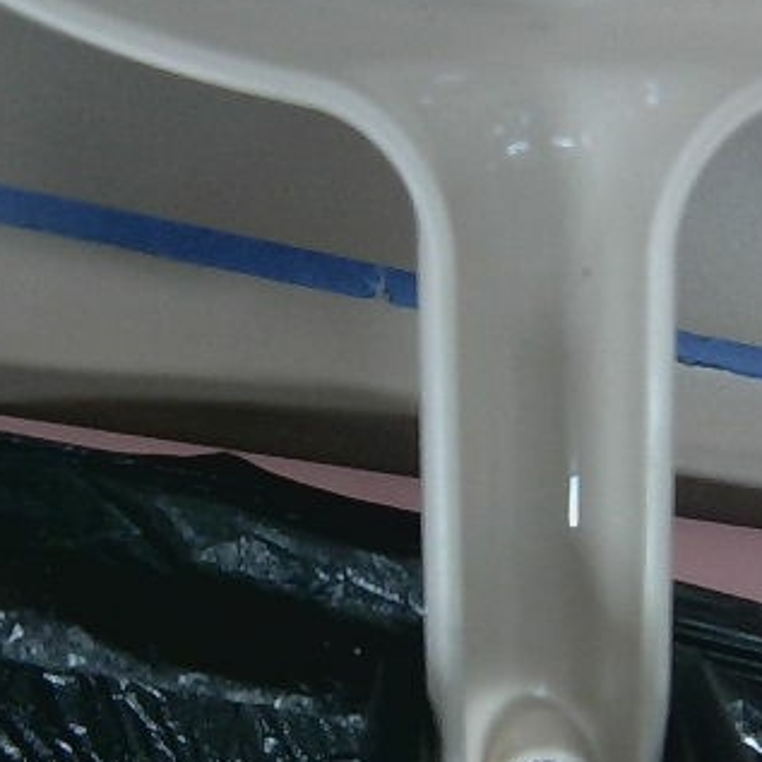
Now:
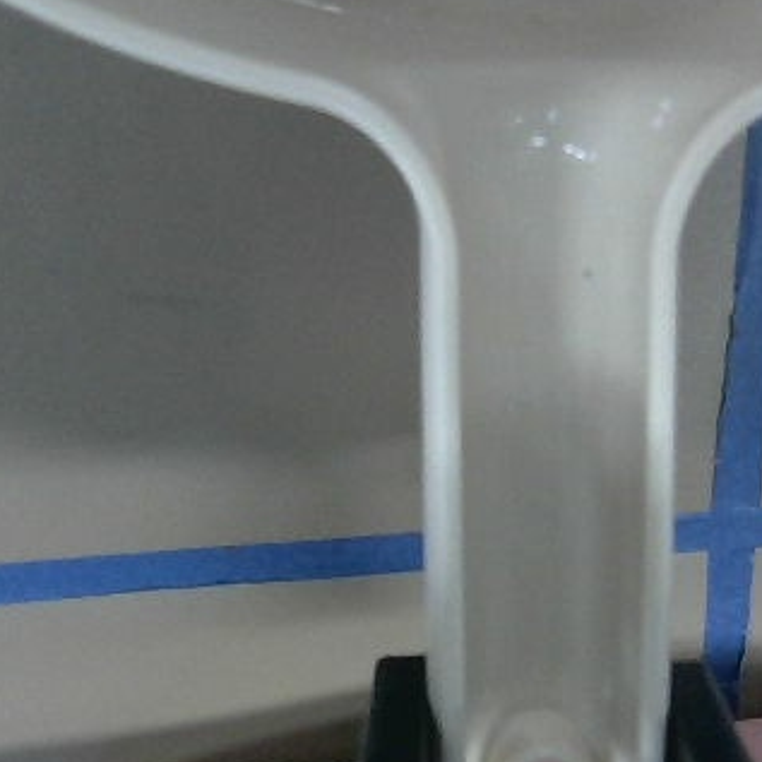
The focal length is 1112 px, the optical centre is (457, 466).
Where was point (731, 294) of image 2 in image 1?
hidden
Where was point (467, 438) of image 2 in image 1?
moved
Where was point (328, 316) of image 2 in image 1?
hidden
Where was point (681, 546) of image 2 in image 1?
hidden
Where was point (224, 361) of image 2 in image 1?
hidden
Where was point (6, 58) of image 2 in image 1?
out of view
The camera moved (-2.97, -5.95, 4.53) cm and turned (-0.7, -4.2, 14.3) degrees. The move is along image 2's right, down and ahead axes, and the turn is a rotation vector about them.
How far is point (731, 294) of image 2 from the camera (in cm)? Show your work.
Same point in image 1: hidden, so can't triangulate
Depth ≈ 21.0 cm
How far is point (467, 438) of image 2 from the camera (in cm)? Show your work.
Same point in image 1: it moved, so can't triangulate
Depth ≈ 14.3 cm
